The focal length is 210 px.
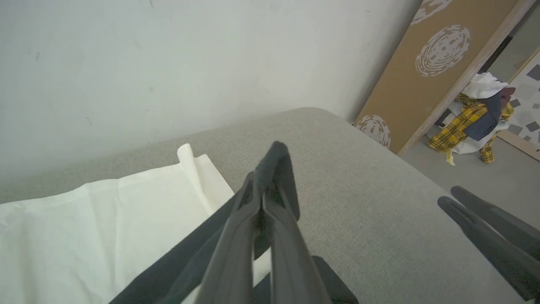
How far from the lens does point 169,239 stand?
0.231m

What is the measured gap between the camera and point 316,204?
1.014 ft

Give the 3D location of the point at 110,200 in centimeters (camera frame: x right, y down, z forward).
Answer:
(-19.8, 6.7, 25.7)

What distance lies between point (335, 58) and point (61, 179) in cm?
76.3

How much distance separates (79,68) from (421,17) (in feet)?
3.294

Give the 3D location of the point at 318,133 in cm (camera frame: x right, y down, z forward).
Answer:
(11.4, -3.1, 47.4)

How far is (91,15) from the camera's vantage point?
0.995 feet

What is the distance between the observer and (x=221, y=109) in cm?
56.5

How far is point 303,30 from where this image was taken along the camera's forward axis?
56.0cm

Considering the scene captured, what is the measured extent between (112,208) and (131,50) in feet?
0.912

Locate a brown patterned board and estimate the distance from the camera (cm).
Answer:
(439, 67), 71.7 cm

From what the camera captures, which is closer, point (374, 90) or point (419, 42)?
point (419, 42)

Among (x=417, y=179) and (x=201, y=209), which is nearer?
(x=201, y=209)

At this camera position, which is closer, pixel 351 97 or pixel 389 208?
pixel 389 208

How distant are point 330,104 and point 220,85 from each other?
535 millimetres

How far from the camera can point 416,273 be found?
0.262m

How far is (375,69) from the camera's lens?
3.046 feet

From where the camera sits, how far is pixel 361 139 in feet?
1.624
